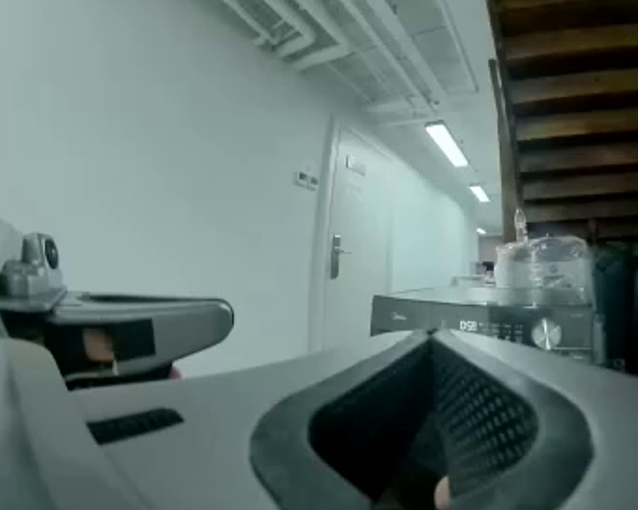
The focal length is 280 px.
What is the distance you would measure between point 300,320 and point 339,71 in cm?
192.3

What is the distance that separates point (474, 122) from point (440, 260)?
2136 millimetres

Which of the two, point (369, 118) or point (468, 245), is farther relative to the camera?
point (468, 245)

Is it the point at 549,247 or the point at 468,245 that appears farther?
the point at 468,245

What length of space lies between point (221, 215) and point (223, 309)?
1.484 meters

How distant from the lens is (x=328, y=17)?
1270 mm

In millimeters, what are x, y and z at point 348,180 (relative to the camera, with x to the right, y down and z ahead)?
(229, -617, 2317)

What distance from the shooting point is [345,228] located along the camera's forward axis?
2.318m

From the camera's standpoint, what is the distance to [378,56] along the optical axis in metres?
1.799

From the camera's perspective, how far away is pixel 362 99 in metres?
2.350

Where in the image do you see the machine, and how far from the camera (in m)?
(474, 320), 0.595 m

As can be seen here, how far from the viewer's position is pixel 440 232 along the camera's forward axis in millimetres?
3956

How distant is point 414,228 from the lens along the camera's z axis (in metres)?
3.267

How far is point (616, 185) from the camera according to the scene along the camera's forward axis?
1.210 m

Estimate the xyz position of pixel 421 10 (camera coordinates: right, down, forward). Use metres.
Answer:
(0.543, -1.589, 1.326)

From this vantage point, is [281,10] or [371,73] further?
[371,73]

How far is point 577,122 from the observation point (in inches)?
42.66

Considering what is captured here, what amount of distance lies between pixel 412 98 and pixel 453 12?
0.943 meters
